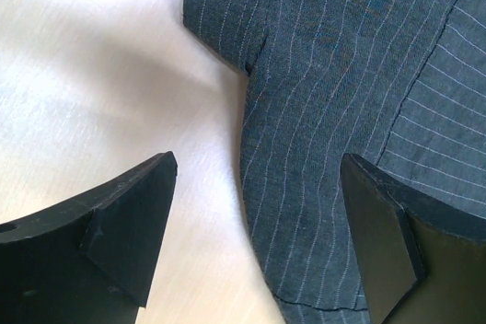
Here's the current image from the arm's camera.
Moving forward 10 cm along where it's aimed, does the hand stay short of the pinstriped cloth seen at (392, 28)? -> nope
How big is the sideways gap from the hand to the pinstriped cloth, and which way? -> right 7 cm
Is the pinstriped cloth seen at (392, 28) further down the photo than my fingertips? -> nope
